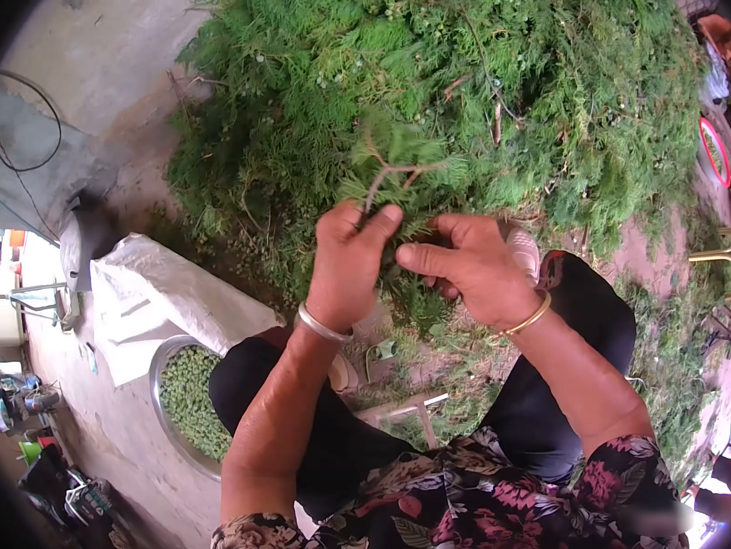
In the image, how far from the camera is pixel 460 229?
23.0 centimetres

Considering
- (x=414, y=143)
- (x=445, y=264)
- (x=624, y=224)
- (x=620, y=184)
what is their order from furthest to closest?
1. (x=624, y=224)
2. (x=620, y=184)
3. (x=414, y=143)
4. (x=445, y=264)

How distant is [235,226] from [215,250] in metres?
0.103

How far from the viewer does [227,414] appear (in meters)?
0.301

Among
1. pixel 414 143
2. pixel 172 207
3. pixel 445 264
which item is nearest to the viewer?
pixel 445 264

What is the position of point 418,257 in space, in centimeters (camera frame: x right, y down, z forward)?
(4.2, -1.3, 22.0)

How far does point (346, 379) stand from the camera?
24.12 inches

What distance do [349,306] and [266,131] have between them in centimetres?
51.0

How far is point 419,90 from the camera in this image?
0.465m

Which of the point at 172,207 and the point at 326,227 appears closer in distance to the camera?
the point at 326,227

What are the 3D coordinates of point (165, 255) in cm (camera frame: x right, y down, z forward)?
(-56.6, -4.7, 64.4)

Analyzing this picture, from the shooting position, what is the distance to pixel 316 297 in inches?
8.98

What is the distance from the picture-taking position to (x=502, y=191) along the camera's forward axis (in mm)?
618

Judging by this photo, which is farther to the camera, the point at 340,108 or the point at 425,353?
the point at 425,353

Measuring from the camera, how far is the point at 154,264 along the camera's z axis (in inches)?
23.91

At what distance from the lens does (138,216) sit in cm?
84.7

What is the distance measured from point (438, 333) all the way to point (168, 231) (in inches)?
36.26

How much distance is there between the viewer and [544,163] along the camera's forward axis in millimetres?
508

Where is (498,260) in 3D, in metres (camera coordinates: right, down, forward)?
(0.102, -0.010, 0.198)

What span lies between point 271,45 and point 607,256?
1.039m

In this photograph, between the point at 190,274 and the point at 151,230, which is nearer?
the point at 190,274

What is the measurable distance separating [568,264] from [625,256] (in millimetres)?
501

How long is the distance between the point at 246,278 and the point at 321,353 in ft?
2.016
